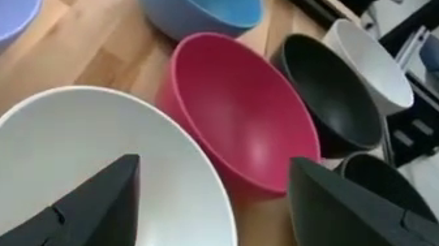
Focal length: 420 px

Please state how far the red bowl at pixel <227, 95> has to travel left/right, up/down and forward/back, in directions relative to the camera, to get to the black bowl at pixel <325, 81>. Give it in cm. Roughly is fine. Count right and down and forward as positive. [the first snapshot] [13, -2, 11]
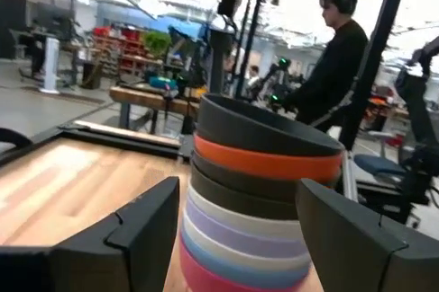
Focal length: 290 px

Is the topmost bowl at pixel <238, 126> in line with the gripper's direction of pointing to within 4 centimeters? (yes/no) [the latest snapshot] Yes.
